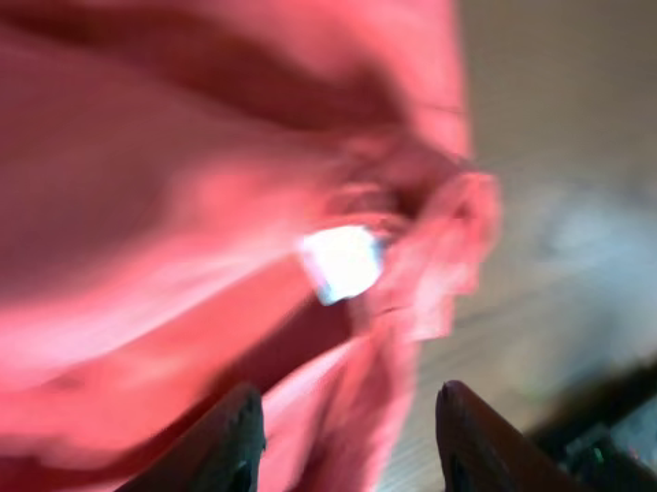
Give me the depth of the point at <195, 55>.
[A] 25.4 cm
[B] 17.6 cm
B
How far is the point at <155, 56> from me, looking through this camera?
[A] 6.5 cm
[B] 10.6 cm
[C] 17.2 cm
C
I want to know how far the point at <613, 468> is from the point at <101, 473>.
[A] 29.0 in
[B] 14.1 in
B
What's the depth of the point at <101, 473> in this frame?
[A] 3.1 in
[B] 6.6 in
B
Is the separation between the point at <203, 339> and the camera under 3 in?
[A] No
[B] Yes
A
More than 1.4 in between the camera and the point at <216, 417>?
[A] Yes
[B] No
A
